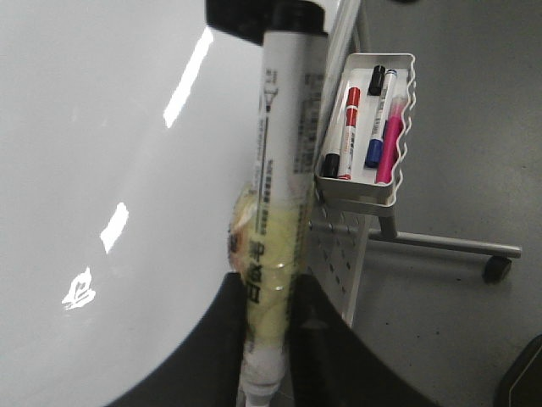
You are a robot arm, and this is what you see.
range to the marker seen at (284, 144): 10.1 cm
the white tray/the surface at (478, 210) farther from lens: the surface at (478, 210)
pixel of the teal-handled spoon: can't see any teal-handled spoon
